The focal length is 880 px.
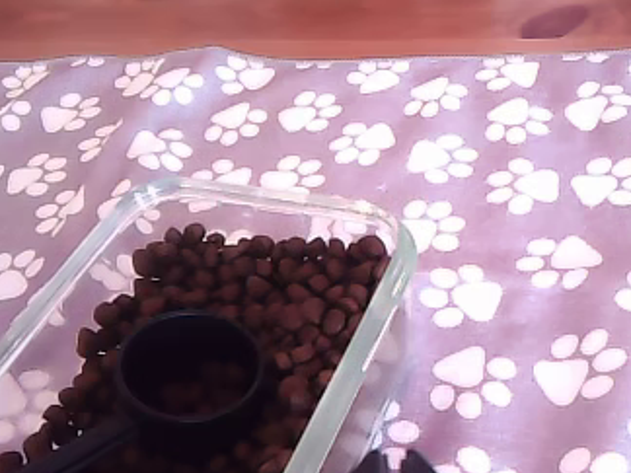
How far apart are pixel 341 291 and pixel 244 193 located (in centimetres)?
5.6

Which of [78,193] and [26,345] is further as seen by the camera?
[78,193]

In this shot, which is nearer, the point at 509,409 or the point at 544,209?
the point at 509,409

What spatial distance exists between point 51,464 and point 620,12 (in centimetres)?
36.9

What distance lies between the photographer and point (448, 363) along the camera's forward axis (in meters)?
0.321

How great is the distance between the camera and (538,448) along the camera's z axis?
28.6cm

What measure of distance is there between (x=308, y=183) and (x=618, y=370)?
175 mm

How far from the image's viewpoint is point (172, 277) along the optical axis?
0.320 metres

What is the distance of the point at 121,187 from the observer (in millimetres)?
439

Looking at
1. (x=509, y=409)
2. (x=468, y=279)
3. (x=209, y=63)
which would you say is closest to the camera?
(x=509, y=409)

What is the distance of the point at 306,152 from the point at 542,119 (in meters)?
0.114

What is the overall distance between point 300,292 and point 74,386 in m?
0.082

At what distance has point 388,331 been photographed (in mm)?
270

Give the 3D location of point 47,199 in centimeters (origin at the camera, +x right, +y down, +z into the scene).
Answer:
(-13.2, -1.8, 45.1)

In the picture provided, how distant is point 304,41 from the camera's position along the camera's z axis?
51.4 centimetres

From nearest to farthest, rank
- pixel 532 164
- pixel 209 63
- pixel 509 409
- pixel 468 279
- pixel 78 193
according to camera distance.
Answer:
pixel 509 409, pixel 468 279, pixel 532 164, pixel 78 193, pixel 209 63

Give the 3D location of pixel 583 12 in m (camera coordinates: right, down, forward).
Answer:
(0.145, -0.121, 0.477)

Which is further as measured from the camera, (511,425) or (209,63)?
(209,63)

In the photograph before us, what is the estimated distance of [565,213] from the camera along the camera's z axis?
0.365 m

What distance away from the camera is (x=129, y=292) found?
0.328 meters

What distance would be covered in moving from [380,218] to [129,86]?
257 millimetres

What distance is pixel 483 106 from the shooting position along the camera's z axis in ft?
1.410

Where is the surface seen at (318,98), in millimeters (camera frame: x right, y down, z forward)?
(2, -72, 465)
